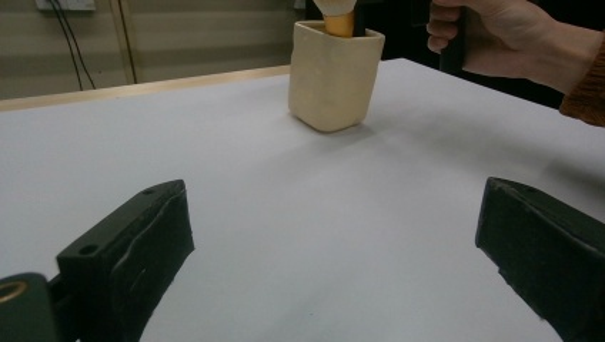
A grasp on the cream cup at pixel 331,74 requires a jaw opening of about 9.5 centimeters.
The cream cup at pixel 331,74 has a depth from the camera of 31.9 centimeters.
